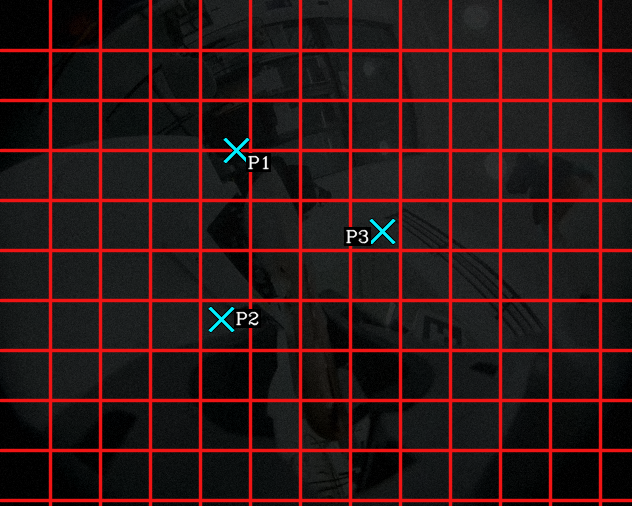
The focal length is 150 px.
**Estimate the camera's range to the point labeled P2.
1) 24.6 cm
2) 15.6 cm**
1) 24.6 cm

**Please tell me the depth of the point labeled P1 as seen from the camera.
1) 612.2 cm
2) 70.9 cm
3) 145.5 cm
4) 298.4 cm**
3) 145.5 cm

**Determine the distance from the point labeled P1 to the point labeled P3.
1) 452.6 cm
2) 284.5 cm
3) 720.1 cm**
2) 284.5 cm

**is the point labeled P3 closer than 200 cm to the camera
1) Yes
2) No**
2) No

